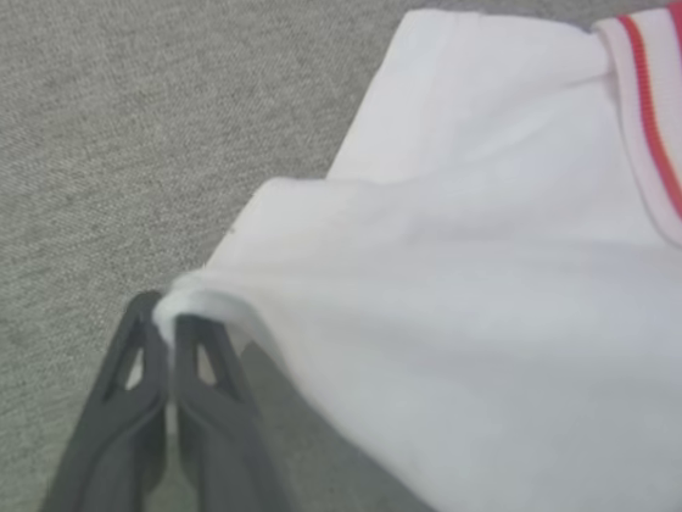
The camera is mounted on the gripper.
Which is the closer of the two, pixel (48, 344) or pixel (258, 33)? pixel (48, 344)
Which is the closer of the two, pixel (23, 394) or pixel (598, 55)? pixel (23, 394)
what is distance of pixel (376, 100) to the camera 5.9 in
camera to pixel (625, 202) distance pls 5.8 in
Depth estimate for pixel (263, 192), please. 5.3 in
